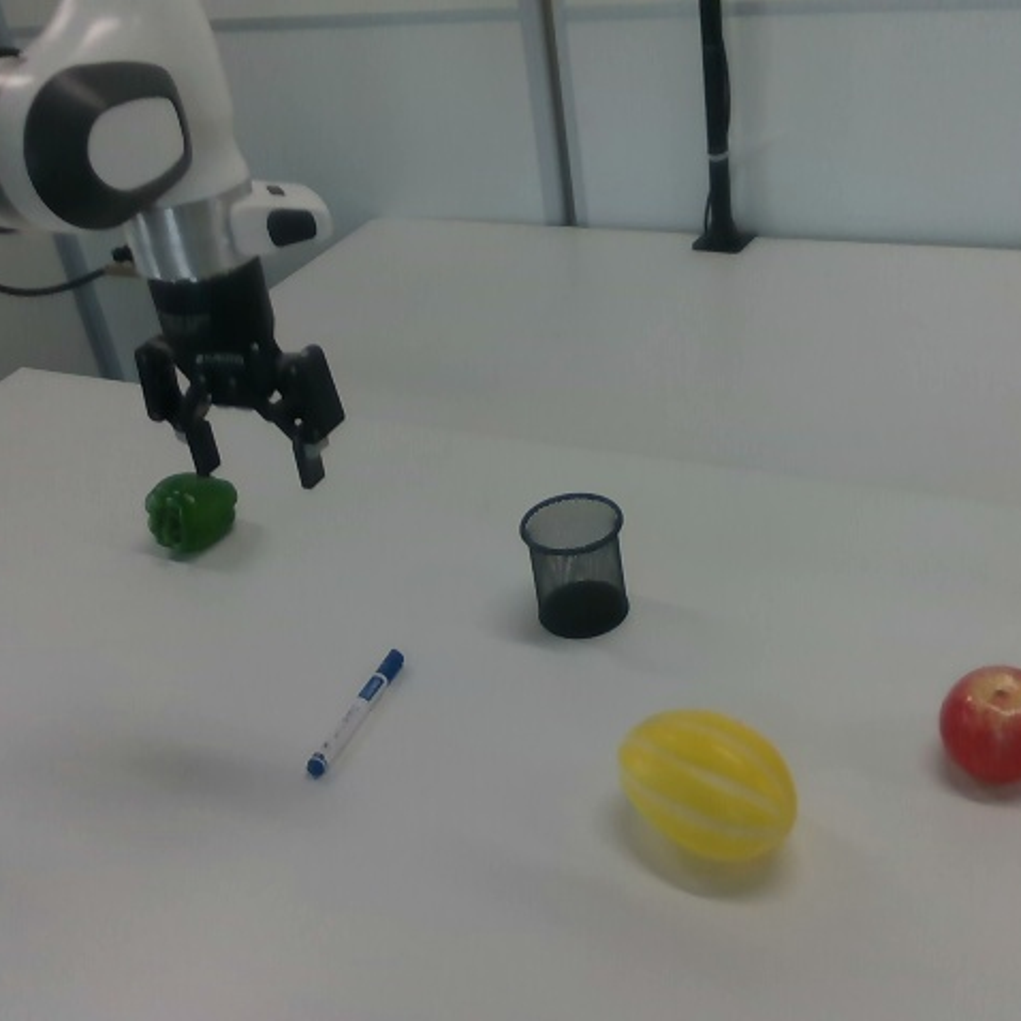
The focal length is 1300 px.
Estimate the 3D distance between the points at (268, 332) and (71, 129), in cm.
21.0
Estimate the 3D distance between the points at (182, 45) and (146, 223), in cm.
11.0
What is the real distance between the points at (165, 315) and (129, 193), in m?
0.14
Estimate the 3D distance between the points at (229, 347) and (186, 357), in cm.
5.8
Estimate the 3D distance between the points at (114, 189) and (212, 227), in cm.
9.8
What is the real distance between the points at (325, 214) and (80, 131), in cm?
18.5
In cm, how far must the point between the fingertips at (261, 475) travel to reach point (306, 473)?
5.1
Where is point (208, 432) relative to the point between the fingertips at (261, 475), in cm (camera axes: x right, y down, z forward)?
-4.1, -3.2, 0.8
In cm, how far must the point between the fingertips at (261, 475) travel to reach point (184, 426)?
6.5
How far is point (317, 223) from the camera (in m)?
0.85
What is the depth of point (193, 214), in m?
0.81
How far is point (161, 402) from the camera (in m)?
0.94
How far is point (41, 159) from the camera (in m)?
0.70
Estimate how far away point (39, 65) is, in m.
0.71
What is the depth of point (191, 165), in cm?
79.5
